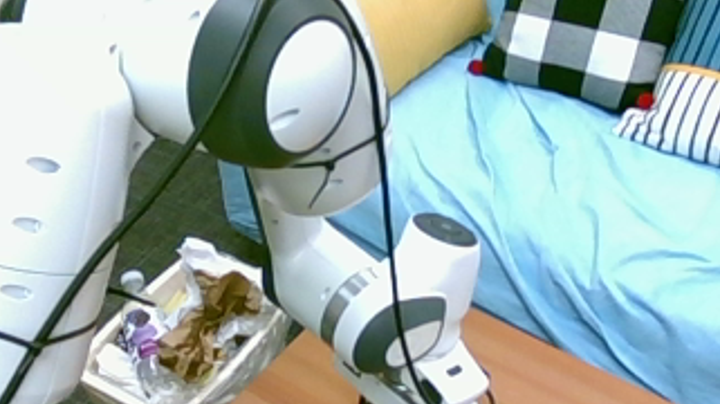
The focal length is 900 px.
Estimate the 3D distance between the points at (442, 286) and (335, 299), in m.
0.106
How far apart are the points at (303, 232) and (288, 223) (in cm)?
3.4
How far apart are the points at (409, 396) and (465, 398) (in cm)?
8.2
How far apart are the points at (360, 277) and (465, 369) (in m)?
0.178
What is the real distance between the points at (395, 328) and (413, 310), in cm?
2.5
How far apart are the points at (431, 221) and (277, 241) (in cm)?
16.3
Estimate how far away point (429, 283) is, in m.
0.859
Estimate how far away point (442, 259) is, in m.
0.866
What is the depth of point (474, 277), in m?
0.902
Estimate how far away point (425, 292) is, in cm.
85.6
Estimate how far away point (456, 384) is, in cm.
94.5
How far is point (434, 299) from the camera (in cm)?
86.3
